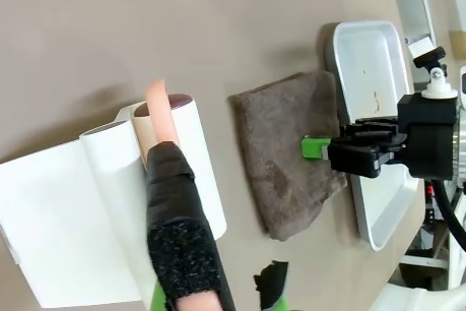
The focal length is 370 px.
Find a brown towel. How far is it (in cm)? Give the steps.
Position in the image: (288, 110)
Edge pixels: (283, 82), (305, 227)
Span in the image = √((305 − 283)² + (227 − 82)²) = 147 px
Real span ≈ 16.2 cm
Distance from the camera = focal length × real span / span in the image = 370 × 16.2 / 147 = 40.8 cm
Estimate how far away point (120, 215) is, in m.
0.19
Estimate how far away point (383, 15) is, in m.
0.66
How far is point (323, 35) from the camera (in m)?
0.47
